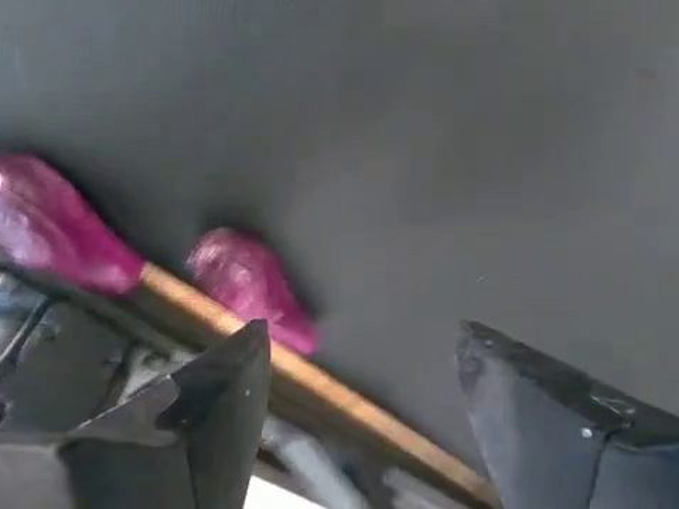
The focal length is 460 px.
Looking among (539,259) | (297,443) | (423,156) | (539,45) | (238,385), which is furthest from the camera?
(297,443)

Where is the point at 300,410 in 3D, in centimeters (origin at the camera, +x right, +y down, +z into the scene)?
(-2.0, 8.0, 23.3)

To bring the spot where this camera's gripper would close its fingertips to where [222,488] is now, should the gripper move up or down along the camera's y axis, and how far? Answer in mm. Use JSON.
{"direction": "down", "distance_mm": 18}

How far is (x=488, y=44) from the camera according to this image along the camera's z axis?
4.81 inches

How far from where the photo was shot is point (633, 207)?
15.4 cm

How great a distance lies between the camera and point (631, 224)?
15.9 centimetres

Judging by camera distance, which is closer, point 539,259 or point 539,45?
point 539,45

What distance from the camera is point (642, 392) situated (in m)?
0.223

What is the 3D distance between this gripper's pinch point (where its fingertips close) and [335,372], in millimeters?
117

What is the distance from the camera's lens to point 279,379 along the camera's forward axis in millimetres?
219

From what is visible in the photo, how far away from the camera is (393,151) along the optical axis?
5.63 inches

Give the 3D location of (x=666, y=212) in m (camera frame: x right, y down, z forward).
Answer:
(0.109, -0.014, 0.155)

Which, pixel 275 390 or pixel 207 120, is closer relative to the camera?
pixel 207 120

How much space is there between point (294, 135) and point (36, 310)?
0.103 metres

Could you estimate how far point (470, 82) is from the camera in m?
0.129

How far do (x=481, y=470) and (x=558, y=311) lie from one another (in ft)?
0.465

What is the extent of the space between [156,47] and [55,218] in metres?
0.064

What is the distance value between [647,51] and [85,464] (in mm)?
151

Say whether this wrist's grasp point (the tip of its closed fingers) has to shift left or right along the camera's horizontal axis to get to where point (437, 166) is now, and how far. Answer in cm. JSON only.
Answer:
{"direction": "right", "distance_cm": 2.5}

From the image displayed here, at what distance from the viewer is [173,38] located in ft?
0.403

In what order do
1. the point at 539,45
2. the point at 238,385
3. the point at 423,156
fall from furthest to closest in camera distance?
the point at 423,156 → the point at 539,45 → the point at 238,385

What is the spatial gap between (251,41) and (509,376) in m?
0.104

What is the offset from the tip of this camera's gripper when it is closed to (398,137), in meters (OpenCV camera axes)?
(0.012, -0.056, 0.030)

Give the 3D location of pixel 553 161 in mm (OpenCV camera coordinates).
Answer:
(66, -29, 144)

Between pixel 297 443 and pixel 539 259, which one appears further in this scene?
pixel 297 443

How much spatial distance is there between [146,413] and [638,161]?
0.152m

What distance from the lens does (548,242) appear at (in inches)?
6.48
